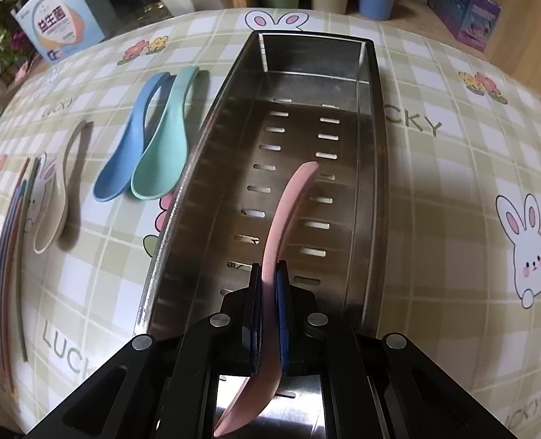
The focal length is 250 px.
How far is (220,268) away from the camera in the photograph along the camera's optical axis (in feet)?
0.444

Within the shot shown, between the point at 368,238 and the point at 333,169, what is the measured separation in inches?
2.55

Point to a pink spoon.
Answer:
(293, 202)

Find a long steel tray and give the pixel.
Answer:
[369, 186]

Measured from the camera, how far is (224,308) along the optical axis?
0.086 meters

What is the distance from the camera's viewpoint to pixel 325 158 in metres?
0.154

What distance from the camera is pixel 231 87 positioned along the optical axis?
0.135 meters

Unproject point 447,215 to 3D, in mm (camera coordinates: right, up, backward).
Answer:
(115, 2, -132)

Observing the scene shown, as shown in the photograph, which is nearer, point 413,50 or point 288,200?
point 288,200

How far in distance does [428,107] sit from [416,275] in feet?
0.476

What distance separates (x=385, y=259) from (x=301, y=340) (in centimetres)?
4.6

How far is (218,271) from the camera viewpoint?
13.5cm

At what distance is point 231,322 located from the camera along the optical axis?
0.077 meters

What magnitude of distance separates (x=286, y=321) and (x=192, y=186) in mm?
74

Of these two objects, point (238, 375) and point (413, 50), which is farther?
point (413, 50)

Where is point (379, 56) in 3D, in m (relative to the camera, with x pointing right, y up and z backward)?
(0.110, 0.163, -0.194)

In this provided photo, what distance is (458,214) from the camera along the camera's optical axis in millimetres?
132

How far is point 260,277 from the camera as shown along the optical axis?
0.108 metres

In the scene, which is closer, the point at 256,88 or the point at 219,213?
the point at 219,213
